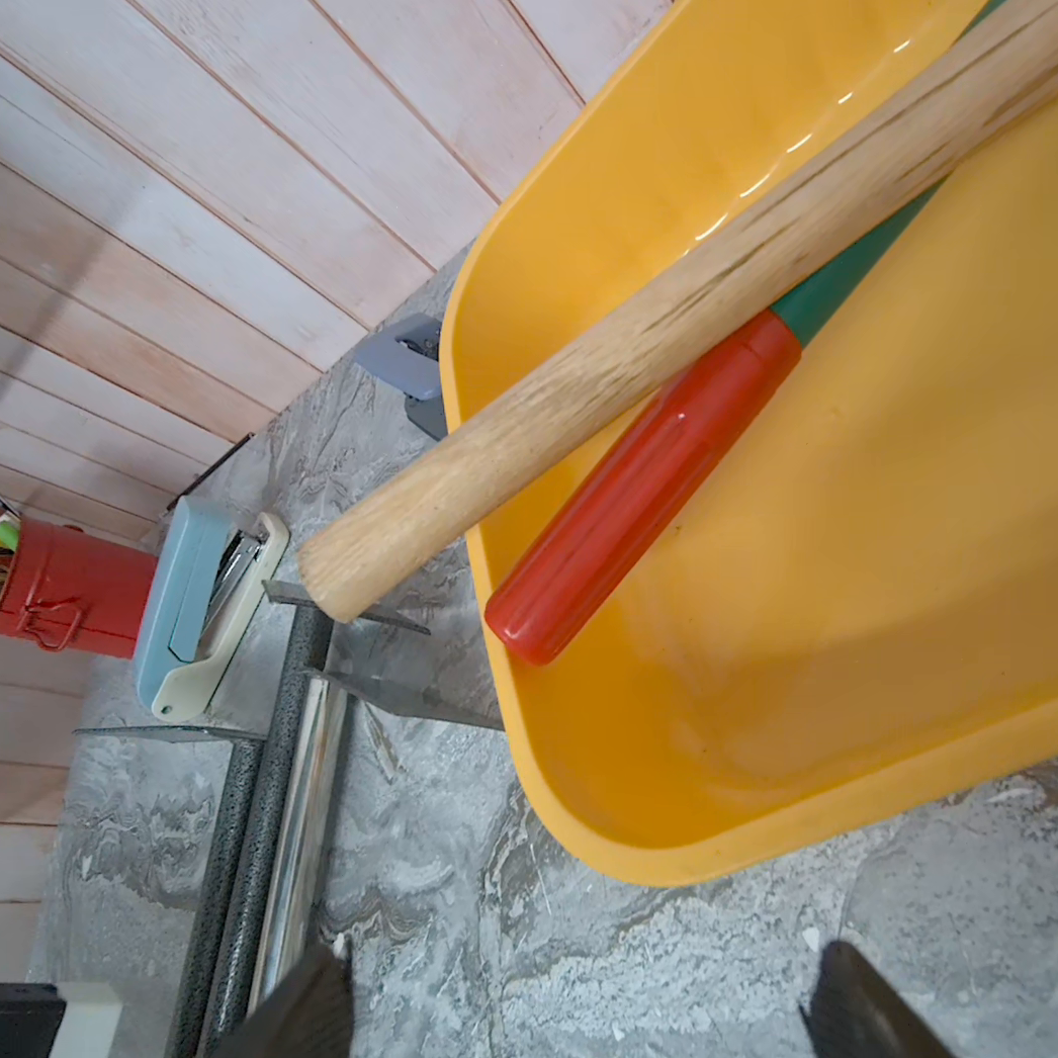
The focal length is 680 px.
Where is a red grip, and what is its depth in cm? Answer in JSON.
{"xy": [628, 494], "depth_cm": 18.7}
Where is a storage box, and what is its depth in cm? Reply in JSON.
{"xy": [598, 830], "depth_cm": 17.0}
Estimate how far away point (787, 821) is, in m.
0.140
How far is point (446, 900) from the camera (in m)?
0.298
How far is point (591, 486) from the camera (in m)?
0.191
